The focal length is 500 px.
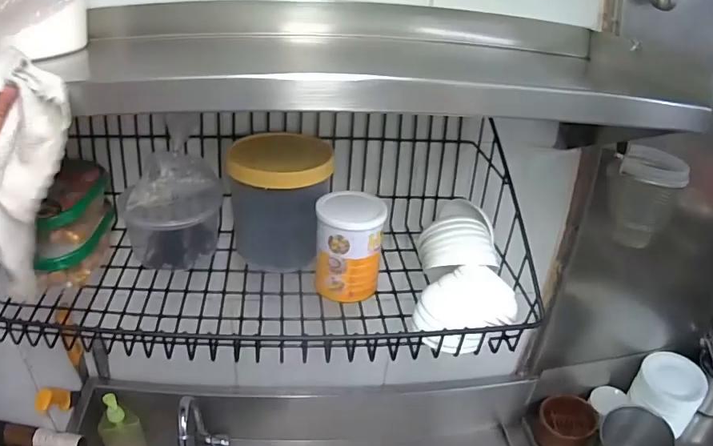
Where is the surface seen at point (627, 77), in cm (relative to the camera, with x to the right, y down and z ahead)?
(45.0, -22.6, 69.7)

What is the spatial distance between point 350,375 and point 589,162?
1.991 ft

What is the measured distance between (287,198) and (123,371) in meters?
0.584

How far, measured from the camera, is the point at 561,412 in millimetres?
1024

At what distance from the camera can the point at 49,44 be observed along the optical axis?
48.3 centimetres

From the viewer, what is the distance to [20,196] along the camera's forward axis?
35.7 cm

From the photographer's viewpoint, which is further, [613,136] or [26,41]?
[613,136]

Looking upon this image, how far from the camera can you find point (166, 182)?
0.615m

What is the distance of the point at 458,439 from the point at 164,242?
84.5cm

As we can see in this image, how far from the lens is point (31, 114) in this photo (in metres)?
0.356

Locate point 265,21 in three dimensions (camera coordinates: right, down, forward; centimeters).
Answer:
(-14.0, -32.1, 73.1)

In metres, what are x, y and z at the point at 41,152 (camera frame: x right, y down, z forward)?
(-0.271, -0.059, 0.361)

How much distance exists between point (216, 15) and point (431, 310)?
0.557 metres

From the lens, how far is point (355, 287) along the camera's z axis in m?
0.615

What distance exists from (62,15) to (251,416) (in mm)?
824

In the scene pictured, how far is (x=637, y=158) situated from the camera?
2.177ft

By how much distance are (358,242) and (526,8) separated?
43.9cm

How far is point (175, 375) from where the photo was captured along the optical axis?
915mm

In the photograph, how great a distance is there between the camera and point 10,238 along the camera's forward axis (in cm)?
37.6
